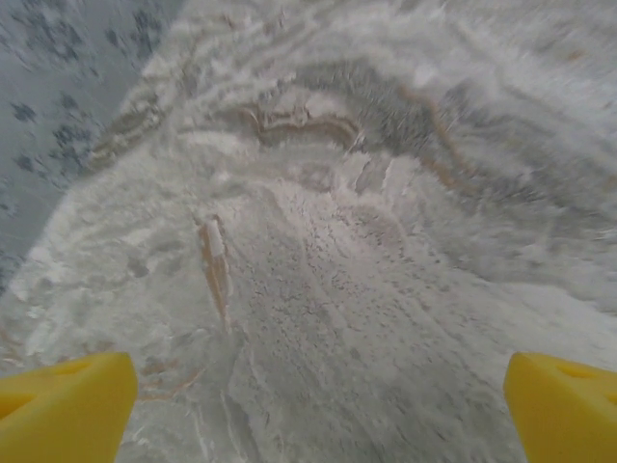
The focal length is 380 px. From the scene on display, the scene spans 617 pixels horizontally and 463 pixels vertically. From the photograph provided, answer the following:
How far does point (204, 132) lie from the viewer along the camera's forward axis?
8.36 inches

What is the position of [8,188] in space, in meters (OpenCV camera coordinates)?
(-0.202, -0.029, 0.247)

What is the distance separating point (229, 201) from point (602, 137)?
0.167m

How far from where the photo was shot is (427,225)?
0.523ft

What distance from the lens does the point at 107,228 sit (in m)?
0.203

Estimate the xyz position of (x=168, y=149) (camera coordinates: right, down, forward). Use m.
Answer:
(-0.082, -0.047, 0.214)

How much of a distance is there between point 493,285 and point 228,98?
0.557 ft

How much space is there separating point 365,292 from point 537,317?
0.207ft

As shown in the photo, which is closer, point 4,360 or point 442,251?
point 442,251

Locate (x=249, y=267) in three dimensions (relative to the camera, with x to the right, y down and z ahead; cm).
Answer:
(-2.9, 1.6, 17.2)

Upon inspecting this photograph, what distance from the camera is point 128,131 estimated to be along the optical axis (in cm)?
22.9

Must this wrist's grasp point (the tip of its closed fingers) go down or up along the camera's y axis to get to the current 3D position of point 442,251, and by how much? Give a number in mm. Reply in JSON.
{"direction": "up", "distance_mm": 27}

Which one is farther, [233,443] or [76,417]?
[233,443]

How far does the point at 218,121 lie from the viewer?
0.213 meters

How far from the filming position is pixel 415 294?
0.150 metres

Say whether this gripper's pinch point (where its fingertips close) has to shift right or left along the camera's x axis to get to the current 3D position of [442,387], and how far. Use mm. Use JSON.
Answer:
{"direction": "right", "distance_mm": 45}

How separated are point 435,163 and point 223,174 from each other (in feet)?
0.346

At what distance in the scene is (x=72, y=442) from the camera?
0.072 metres

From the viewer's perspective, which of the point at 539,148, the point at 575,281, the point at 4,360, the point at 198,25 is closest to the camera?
the point at 575,281

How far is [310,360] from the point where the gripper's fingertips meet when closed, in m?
0.059

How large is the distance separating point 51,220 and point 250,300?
0.138 metres

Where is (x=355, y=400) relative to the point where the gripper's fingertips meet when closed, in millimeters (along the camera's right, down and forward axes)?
(14, 28, 47)

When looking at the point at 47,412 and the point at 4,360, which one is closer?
the point at 47,412

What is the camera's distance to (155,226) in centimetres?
19.5

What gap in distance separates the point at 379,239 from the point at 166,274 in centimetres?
10.3

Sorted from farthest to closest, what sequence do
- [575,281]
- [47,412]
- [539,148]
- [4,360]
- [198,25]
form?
[198,25] → [4,360] → [539,148] → [575,281] → [47,412]

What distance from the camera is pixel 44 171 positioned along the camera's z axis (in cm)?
26.5
